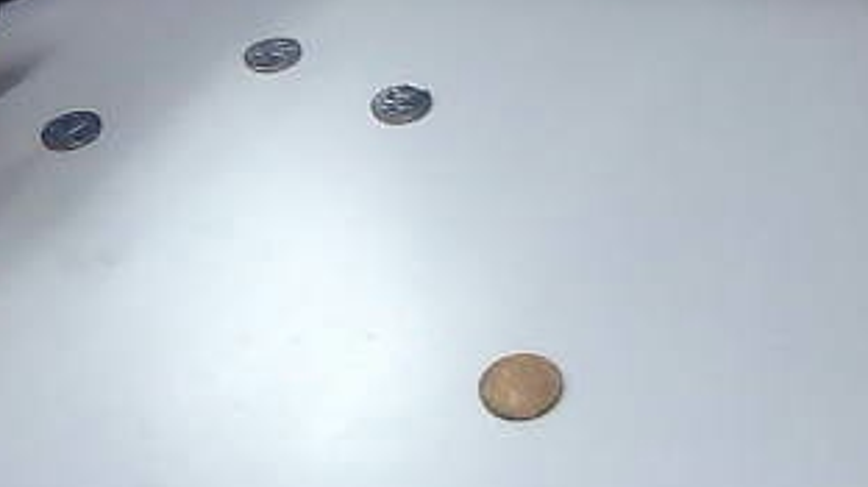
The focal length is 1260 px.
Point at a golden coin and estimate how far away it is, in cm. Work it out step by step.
Pixel: (521, 388)
Edges: (479, 386), (563, 386)
Size in the image = 563 − 479 = 84 px
Physical size ≈ 2.0 cm
Distance from the camera = focal length × physical size / size in the image = 1260 × 2.0 / 84 = 30.0 cm
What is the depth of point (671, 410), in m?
0.29
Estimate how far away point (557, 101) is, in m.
0.38
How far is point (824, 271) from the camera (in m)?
0.32
